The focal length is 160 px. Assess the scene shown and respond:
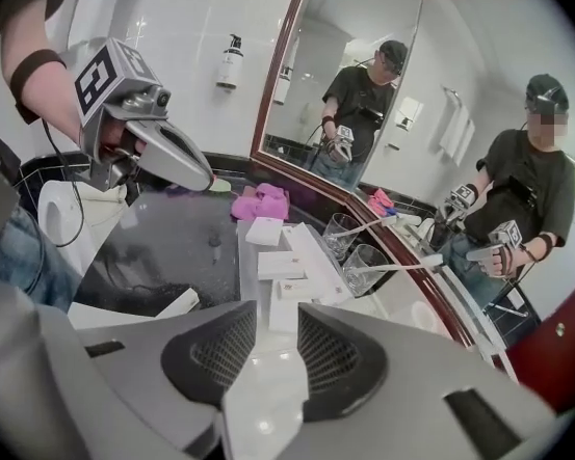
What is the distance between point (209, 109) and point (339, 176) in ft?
1.559

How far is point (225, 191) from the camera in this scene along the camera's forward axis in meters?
0.502

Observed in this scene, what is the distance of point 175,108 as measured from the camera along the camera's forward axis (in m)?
0.358

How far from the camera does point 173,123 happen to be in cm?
38.7

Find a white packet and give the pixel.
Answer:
(261, 405)

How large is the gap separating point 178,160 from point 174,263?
0.709 ft

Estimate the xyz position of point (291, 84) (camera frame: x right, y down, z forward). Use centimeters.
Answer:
(2.0, -47.2, 39.4)

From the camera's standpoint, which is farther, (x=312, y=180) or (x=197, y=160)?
(x=312, y=180)

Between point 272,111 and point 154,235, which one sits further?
point 272,111

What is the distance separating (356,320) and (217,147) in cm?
62.3

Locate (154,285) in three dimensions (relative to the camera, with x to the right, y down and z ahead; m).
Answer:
(-0.224, 0.097, 0.208)

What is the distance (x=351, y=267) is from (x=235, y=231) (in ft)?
0.921

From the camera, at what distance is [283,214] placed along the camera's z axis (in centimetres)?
45.0

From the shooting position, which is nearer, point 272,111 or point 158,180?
point 158,180

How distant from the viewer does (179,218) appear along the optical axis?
0.342m

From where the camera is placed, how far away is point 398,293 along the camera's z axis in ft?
0.897

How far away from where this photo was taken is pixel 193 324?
0.220 feet

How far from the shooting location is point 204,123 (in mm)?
426
